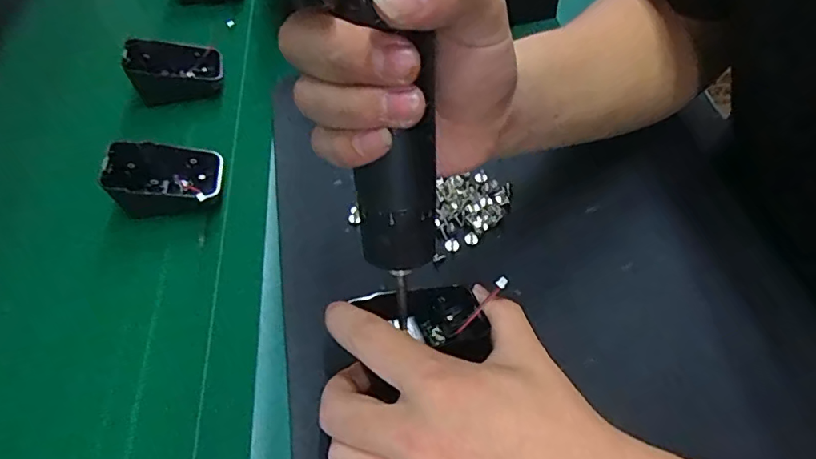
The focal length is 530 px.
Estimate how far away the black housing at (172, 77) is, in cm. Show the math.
Edges: (122, 69), (223, 76)
True span ≈ 8.1 cm
Span in the image = √((223 − 122)² + (76 − 69)²) = 101 px
Distance from the camera = focal length × true span ÷ span in the image = 530 × 8.1 ÷ 101 = 42.5 cm
